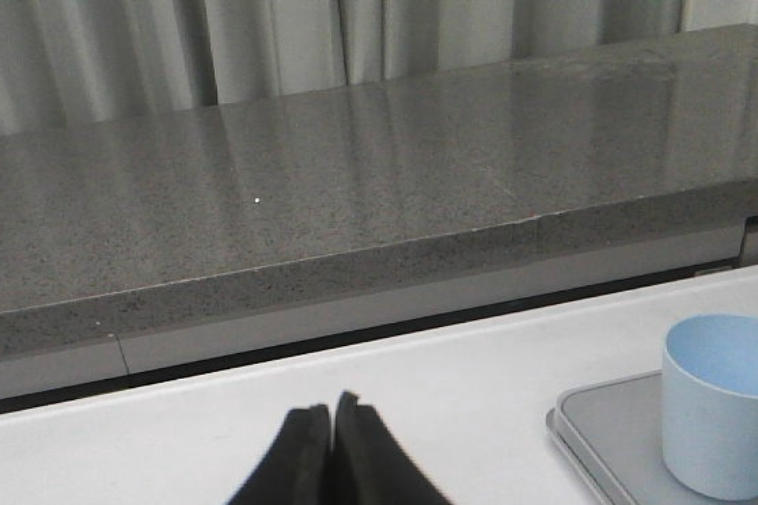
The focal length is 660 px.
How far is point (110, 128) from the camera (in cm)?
102.4
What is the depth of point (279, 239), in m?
0.59
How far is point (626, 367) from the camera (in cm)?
53.3
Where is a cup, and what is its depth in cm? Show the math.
Position in the image: (713, 352)
Edge pixels: (712, 315), (712, 496)
Apparent span = 496 - 315 = 181 px
Real span ≈ 9.8 cm
Depth = focal length · real span / apparent span = 660 · 9.8 / 181 = 35.7 cm
